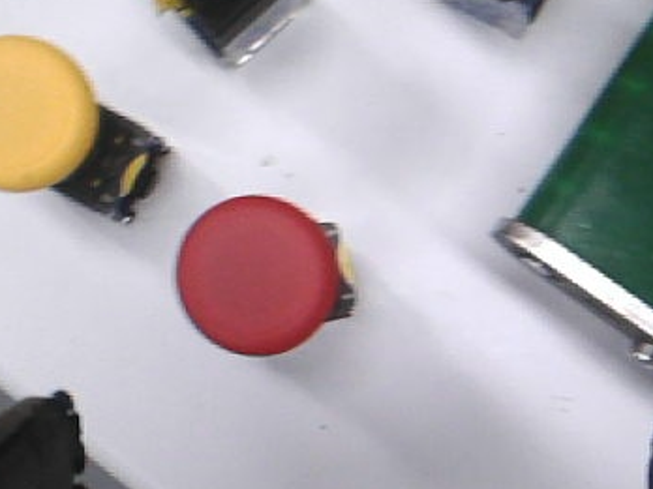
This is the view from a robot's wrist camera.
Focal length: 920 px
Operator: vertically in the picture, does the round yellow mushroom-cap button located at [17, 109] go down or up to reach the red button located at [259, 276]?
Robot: down
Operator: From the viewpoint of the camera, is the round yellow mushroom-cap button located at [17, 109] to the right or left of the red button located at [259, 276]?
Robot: left
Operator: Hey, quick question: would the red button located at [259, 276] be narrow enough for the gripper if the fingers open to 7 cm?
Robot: yes
